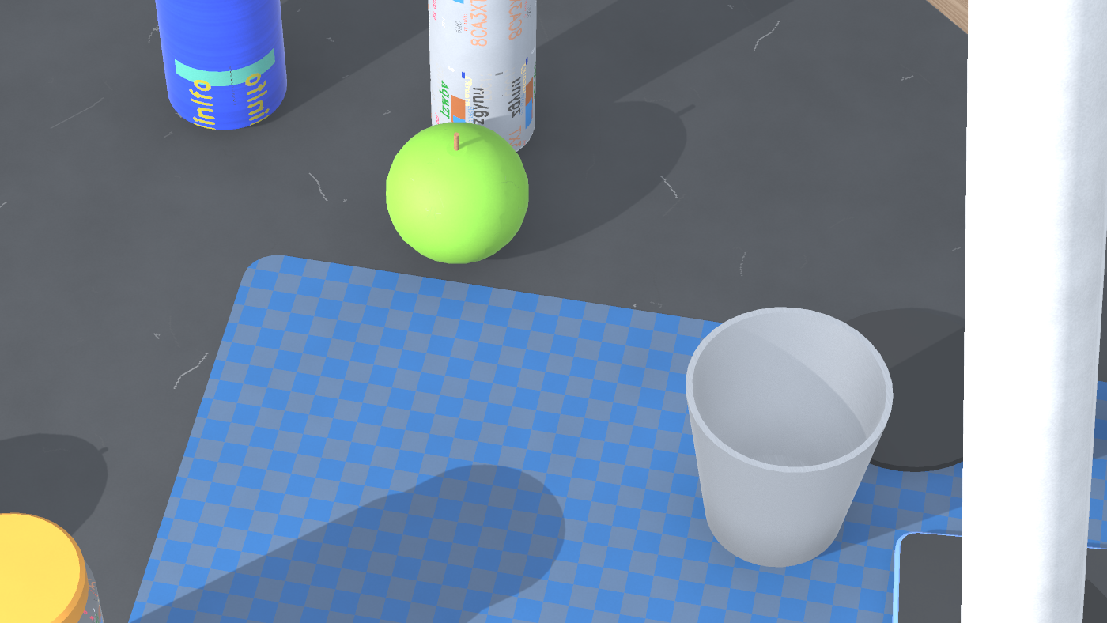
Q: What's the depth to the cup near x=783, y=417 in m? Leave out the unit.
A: 1.32
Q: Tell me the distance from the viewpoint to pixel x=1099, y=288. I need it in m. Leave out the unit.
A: 0.93
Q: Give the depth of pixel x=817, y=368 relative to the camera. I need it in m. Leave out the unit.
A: 1.29
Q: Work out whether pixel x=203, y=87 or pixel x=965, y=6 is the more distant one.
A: pixel x=965, y=6
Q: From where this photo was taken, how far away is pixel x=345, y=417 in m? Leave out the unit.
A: 1.35
